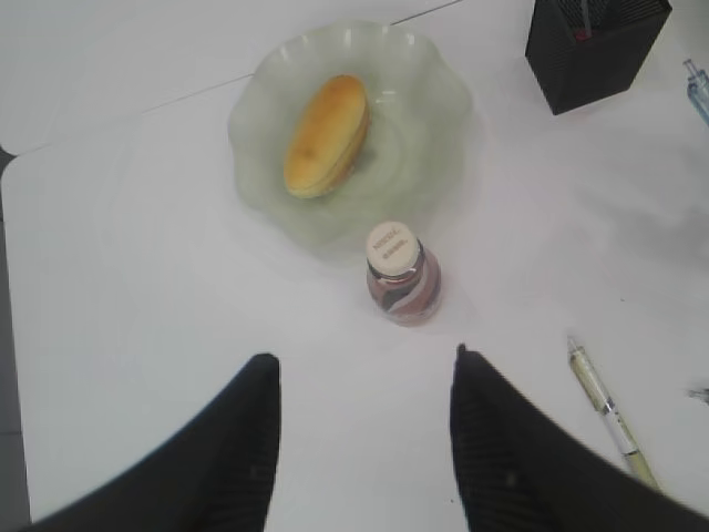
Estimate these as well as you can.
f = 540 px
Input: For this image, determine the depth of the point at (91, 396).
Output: About 51.2 cm.
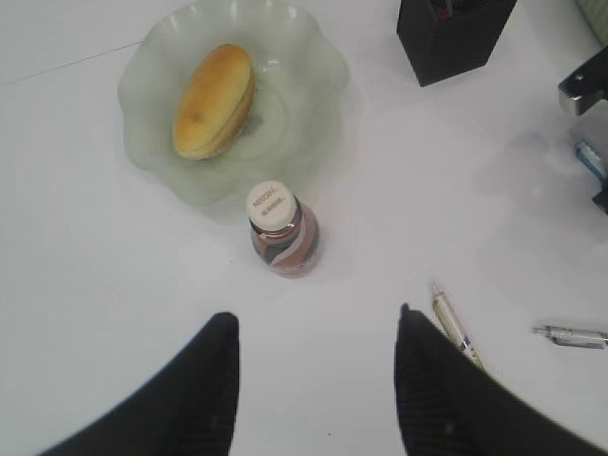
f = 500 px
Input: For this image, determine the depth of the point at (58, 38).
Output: About 55.9 cm.
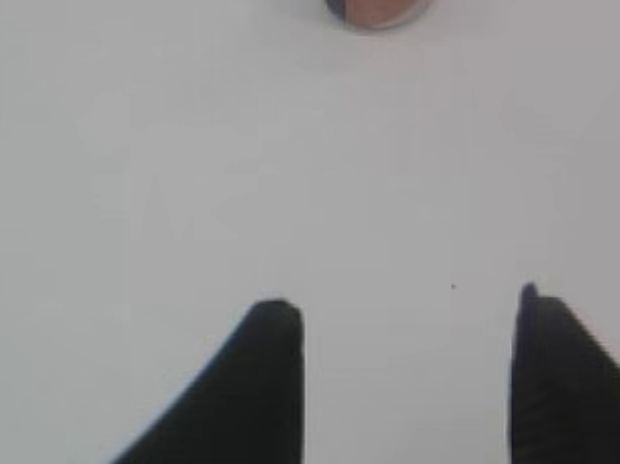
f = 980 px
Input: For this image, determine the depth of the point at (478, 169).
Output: About 42.1 cm.
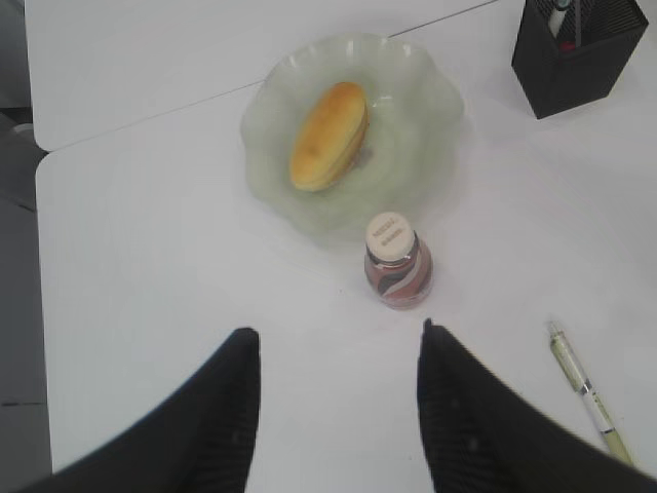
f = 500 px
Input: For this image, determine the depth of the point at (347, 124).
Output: About 48.5 cm.
